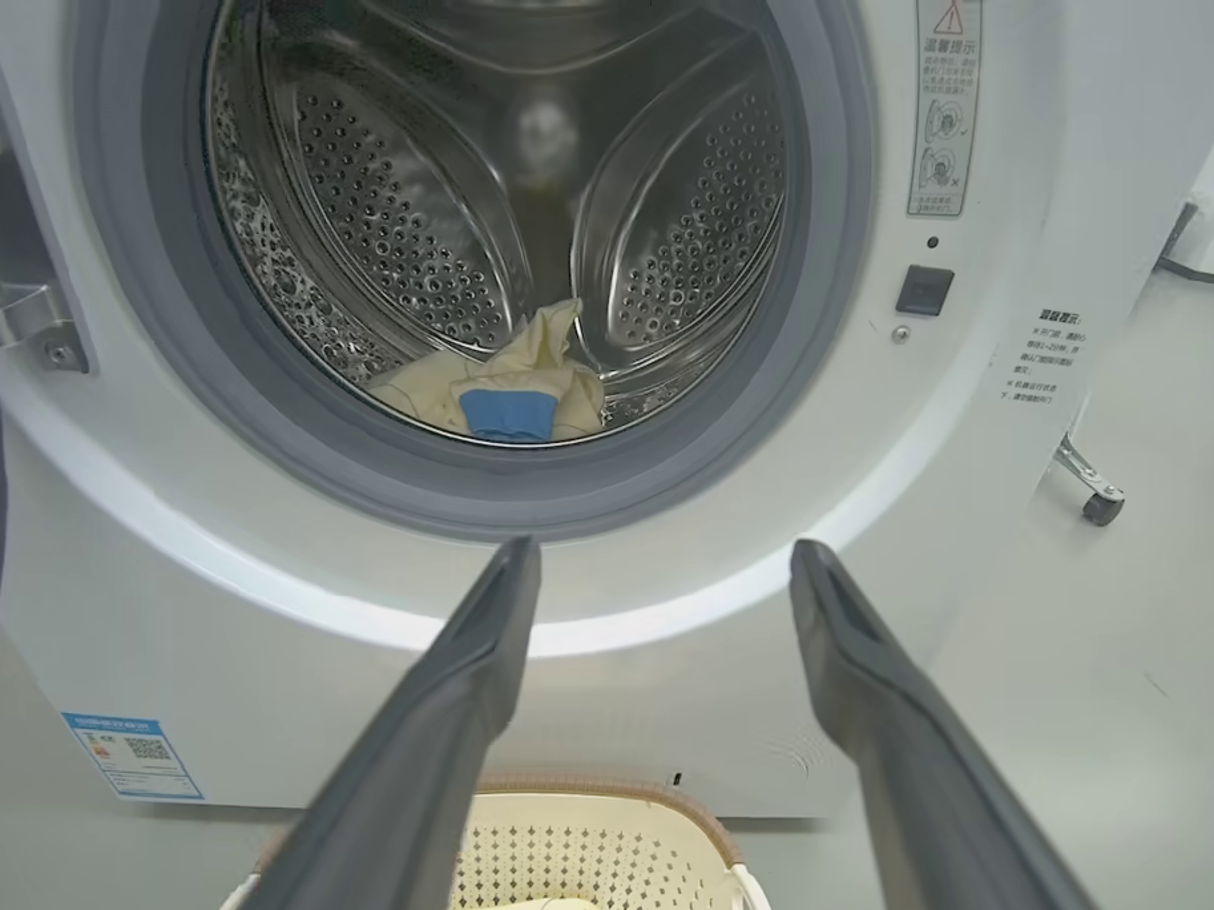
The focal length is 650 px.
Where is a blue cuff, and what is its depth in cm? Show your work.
Position in the image: (500, 403)
Opposite edges: (465, 415), (553, 417)
Apparent size = sqrt((553 - 465)**2 + (417 - 415)**2) = 88 px
Actual size ~ 5.9 cm
Depth = focal length * actual size / apparent size = 650 * 5.9 / 88 = 43.6 cm
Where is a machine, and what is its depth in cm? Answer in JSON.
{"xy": [212, 639], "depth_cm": 37.3}
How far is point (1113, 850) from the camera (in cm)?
57.8
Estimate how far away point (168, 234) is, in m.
0.27
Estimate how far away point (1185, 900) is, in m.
0.55
